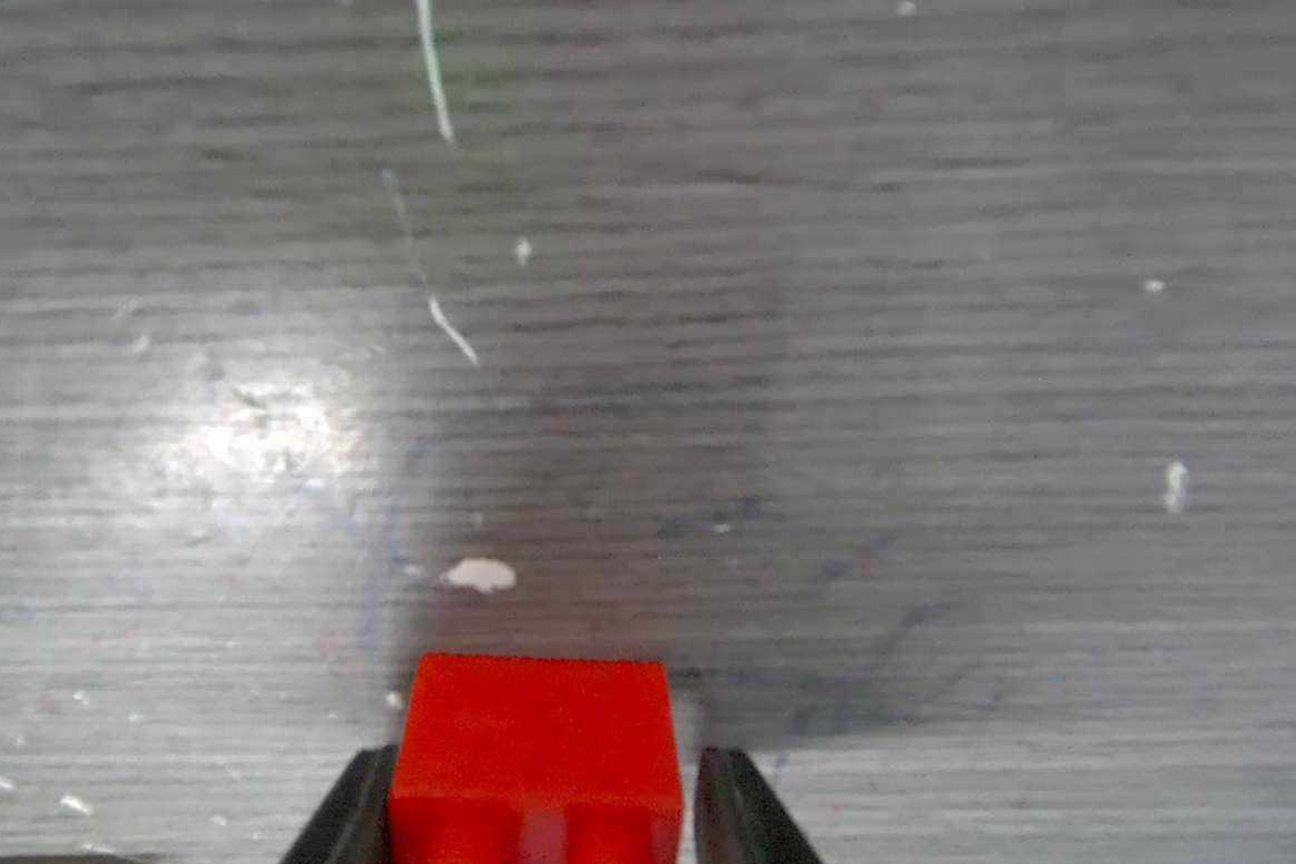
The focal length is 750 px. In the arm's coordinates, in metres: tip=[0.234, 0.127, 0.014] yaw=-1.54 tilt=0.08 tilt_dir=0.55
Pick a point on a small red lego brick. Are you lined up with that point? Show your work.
Small red lego brick: pixel (533, 791)
Spot straight below the gripper: (581, 784)
Error right in the image: about -0.005 m
Error up in the image: about 0.014 m
Image right, in the arm's axes = (cos(yaw), sin(yaw)) = (cos(-1.54), sin(-1.54)) = (0.031, -1.000)
Image up, in the arm's axes = (-sin(yaw), cos(yaw)) = (1.000, 0.031)
Move = error right * image right + error up * image up = -0.005 * (0.031, -1.000) + 0.014 * (1.000, 0.031) = (0.014, 0.005) m
New position = tip + move = (0.234, 0.127) + (0.014, 0.005) = (0.248, 0.132) m
Length of the move = sqrt(0.014^2 + 0.005^2) = 0.015 m
Lined up (within 0.02 m)? 0.015 < 0.02, so yes
